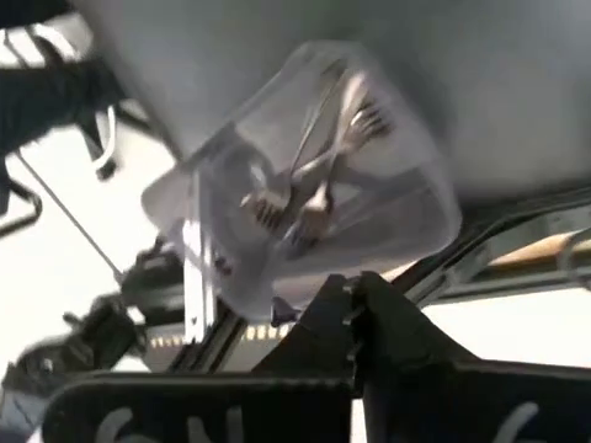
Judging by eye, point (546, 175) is 27 cm from the camera.
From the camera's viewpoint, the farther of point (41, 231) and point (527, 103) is point (41, 231).
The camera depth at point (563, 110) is 24 cm.
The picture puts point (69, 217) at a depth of 131 cm.
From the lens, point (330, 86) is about 28 cm away.
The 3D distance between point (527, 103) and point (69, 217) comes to 138 cm.
